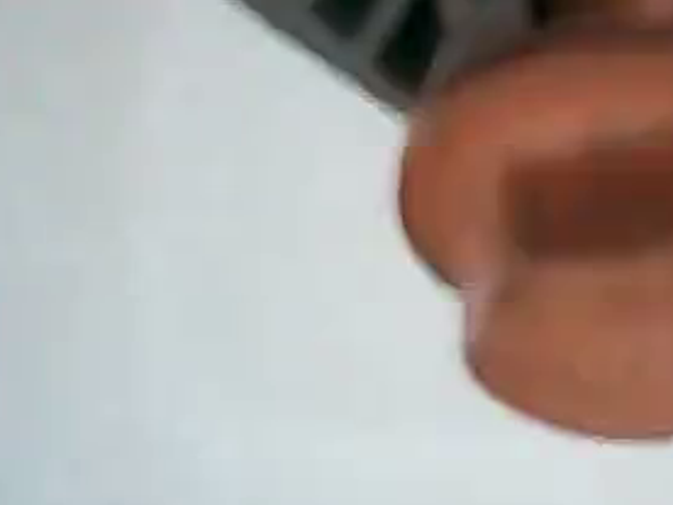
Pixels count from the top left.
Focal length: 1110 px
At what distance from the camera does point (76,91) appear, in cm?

around 18.6cm

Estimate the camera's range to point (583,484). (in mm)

around 207mm

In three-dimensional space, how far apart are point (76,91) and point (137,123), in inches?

around 0.4in

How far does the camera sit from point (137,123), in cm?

around 18.7cm

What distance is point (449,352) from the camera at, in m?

around 0.199m

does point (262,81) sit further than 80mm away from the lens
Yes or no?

yes

